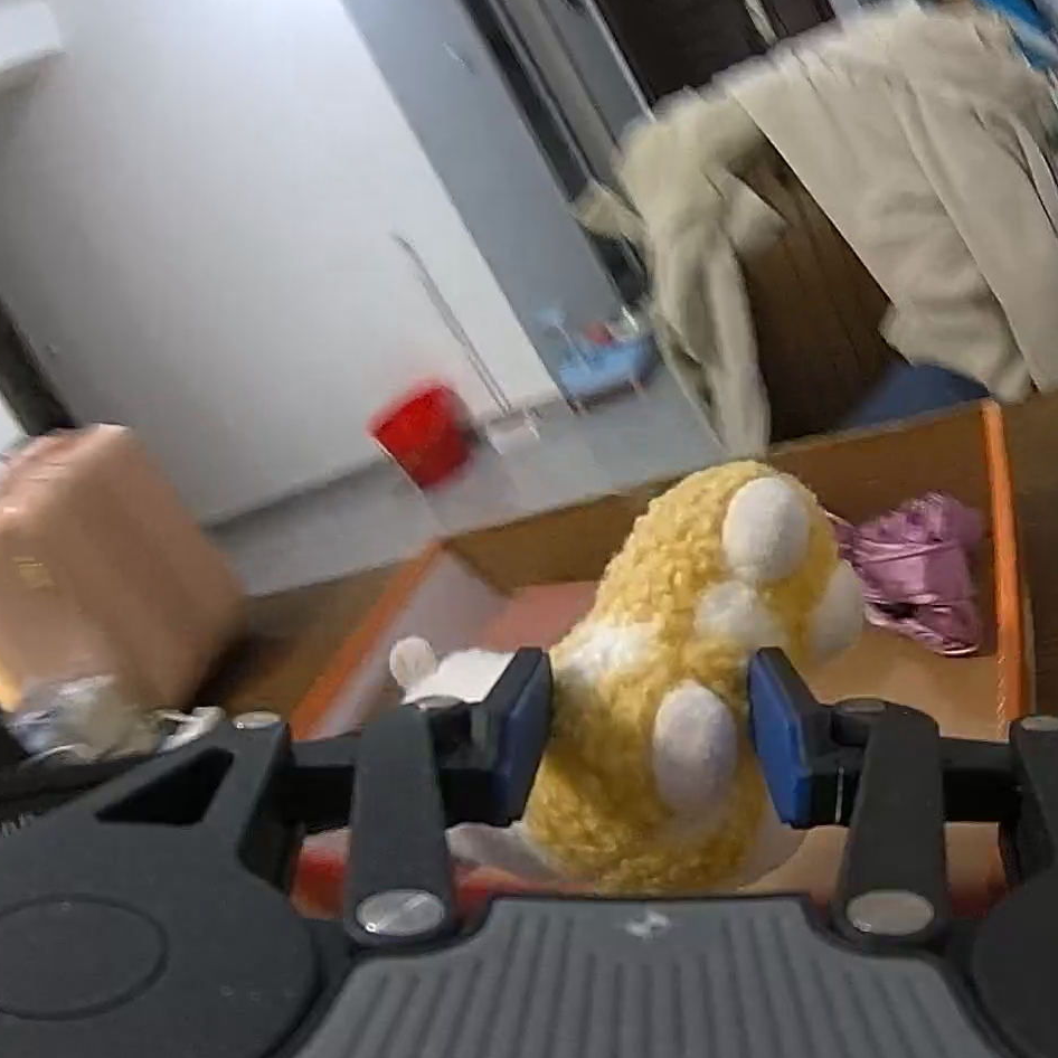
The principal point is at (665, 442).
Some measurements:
(1) Could you estimate the x, y, z coordinates of the yellow fleecy plush toy relative to the camera? I'd like them in inches, and the axes are x right, y down, z forward.
Solution: (0.0, 2.1, 5.1)
